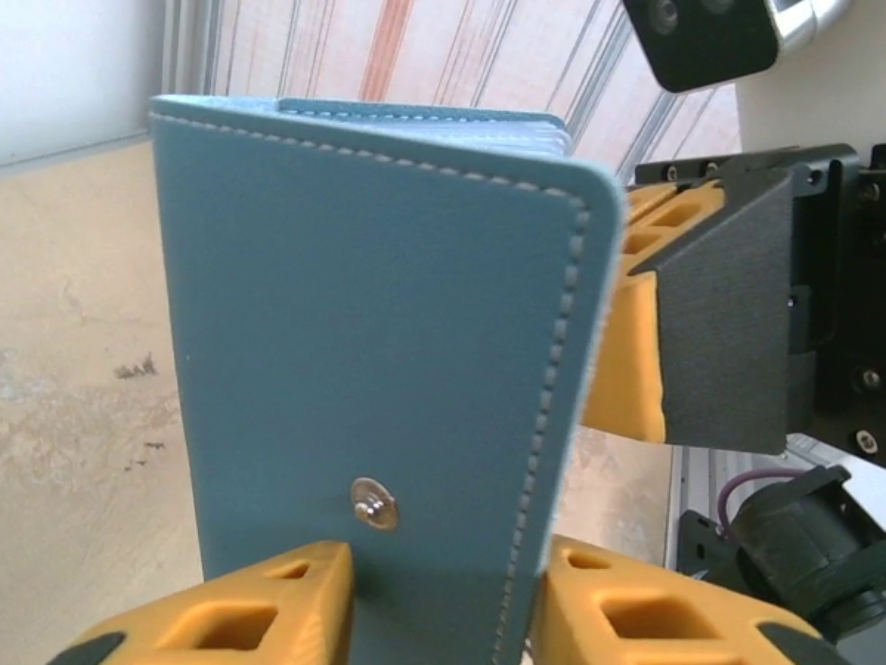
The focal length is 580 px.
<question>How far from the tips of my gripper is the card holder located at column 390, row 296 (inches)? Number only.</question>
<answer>1.9</answer>
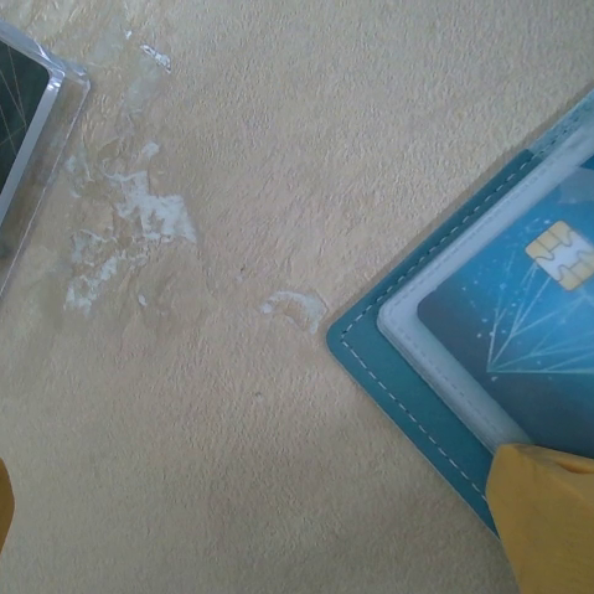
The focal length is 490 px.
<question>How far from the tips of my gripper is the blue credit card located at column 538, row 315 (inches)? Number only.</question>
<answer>2.4</answer>
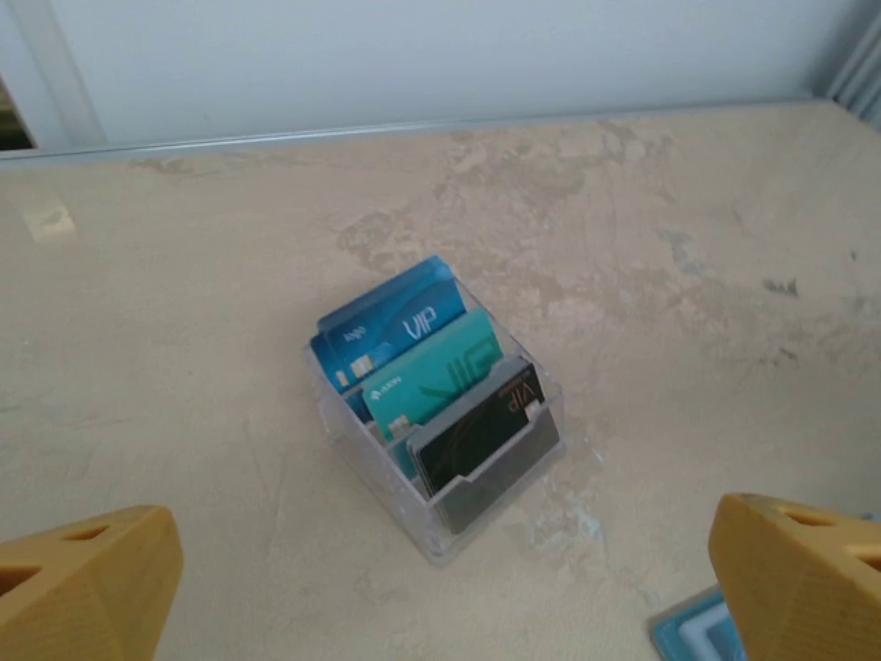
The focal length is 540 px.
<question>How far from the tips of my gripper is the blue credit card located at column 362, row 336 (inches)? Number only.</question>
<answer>7.7</answer>
